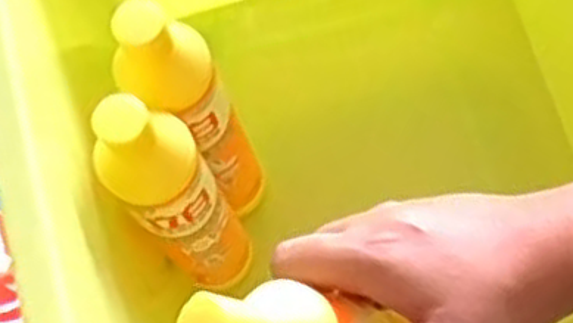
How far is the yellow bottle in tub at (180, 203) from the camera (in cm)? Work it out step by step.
Endpoints: (97, 106), (248, 269)
True size ≈ 13.3 cm
Size in pixels = √((248 - 97)² + (269 - 106)²) = 222 px
Focal length ≈ 970 px
Depth = focal length × true size / size in pixels = 970 × 13.3 / 222 = 58.1 cm
